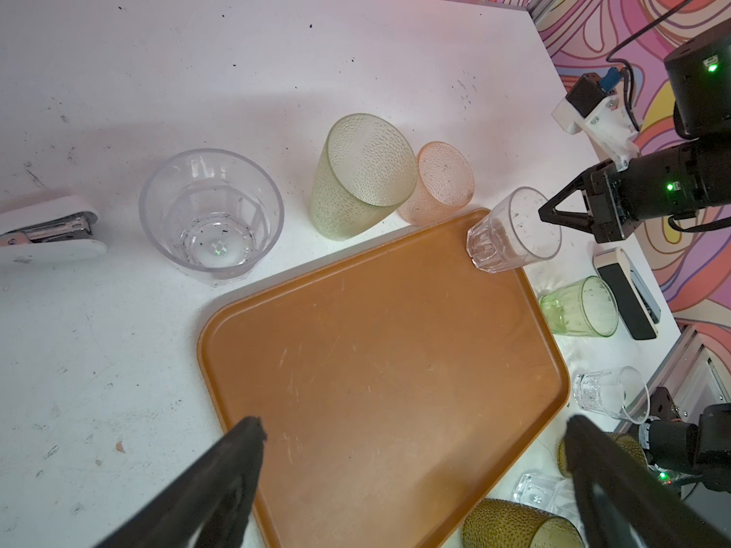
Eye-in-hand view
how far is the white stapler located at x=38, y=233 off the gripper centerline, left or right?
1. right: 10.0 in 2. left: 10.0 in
2. left: 10.0 in

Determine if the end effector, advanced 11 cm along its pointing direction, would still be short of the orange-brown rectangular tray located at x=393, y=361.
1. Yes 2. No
1. Yes

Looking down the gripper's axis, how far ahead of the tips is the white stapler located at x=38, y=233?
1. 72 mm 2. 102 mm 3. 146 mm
3. 146 mm

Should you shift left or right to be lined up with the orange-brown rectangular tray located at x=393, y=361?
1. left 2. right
1. left

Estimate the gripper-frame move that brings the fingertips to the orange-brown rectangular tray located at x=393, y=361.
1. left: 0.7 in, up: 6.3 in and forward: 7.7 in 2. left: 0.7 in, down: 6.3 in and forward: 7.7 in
2. left: 0.7 in, down: 6.3 in and forward: 7.7 in

